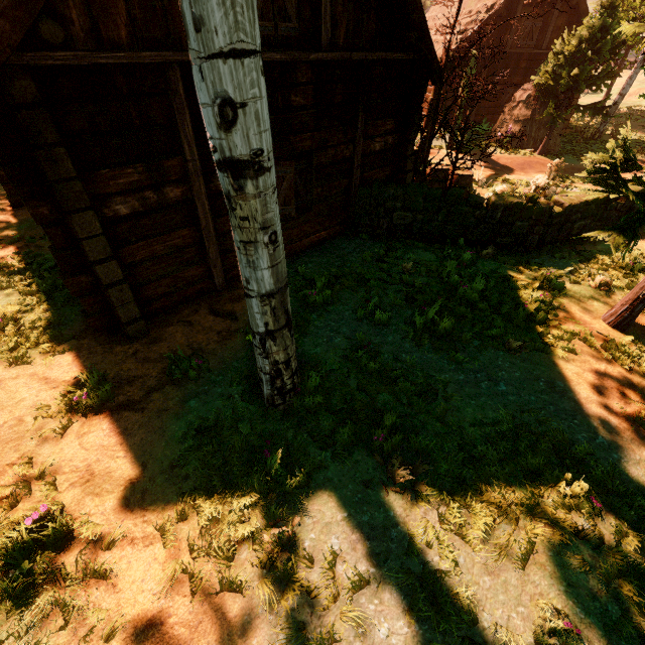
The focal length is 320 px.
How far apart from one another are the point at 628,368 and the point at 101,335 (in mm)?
8699

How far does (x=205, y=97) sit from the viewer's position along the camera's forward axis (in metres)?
2.13

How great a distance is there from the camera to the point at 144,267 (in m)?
5.34

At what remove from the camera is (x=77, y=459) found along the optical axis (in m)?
3.89

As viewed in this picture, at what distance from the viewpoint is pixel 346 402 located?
454 cm

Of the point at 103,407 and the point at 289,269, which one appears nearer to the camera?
the point at 103,407

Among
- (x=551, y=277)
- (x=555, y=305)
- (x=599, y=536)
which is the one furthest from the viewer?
(x=551, y=277)

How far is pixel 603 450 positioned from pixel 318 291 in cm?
484

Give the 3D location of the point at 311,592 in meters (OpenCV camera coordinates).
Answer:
(-0.10, 2.48, 2.97)

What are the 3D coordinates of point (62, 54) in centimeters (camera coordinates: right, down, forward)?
(-279, -288, 347)

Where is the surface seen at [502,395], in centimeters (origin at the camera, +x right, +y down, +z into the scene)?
(263, 107, 471)

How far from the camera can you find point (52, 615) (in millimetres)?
2836

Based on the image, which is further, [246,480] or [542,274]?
[542,274]

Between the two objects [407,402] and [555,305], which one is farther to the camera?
[555,305]

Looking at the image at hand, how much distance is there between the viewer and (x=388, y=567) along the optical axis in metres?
3.14

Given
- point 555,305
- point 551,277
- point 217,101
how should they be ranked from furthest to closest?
point 551,277, point 555,305, point 217,101

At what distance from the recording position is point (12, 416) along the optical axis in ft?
14.1

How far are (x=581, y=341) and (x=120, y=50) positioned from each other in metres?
7.96

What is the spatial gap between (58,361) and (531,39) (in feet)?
84.3

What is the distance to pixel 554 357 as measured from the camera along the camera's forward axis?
5.32 metres

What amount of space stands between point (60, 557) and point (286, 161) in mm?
6524

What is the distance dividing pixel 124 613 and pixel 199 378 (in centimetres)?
265

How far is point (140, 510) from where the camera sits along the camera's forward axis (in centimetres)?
348
